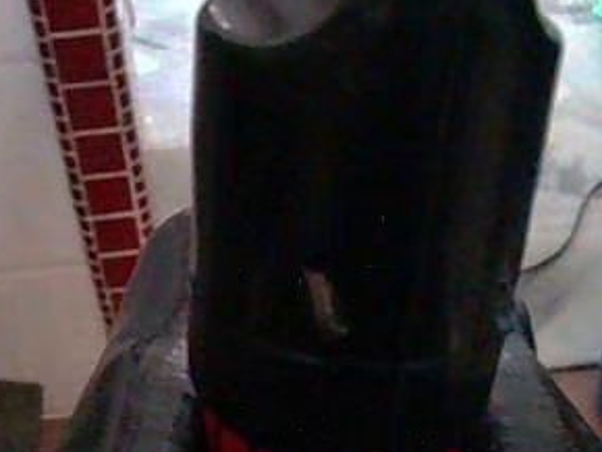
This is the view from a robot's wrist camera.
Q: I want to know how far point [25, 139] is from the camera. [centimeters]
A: roughly 77.7 cm
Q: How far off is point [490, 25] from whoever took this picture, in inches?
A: roughly 3.0 in
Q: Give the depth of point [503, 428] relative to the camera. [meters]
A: roughly 0.070 m
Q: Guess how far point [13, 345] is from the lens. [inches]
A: roughly 37.1 in
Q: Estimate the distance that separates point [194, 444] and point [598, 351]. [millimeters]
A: roughly 1119 mm
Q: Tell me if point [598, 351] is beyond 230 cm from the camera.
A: no
